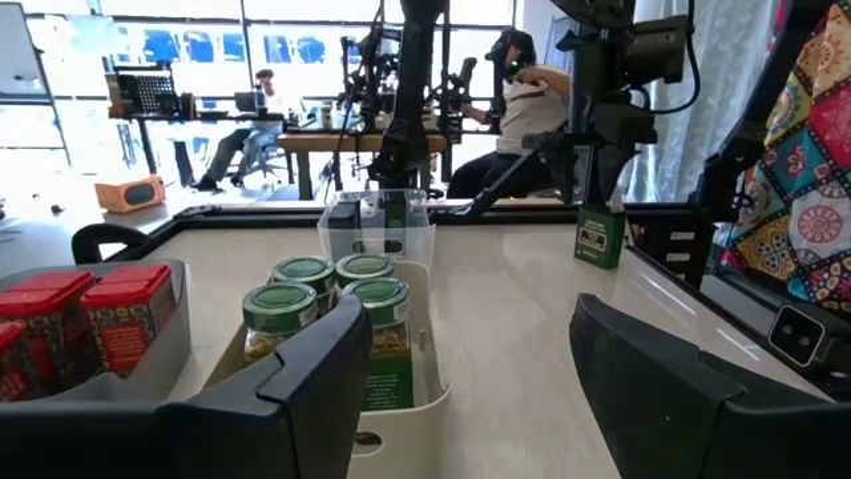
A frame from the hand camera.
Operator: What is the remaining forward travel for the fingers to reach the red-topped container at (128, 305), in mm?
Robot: 188 mm along the approach axis.
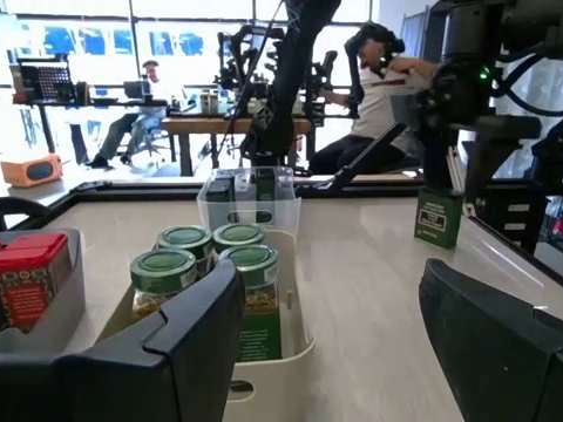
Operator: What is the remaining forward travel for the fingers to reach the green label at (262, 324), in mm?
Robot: 144 mm along the approach axis.
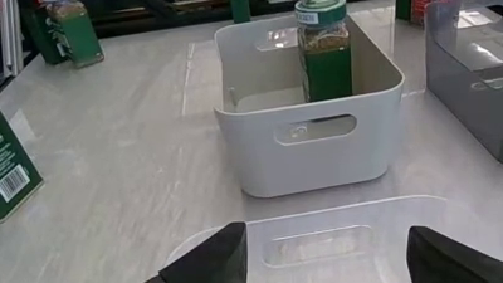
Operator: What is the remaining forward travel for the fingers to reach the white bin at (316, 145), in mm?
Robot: 189 mm along the approach axis.
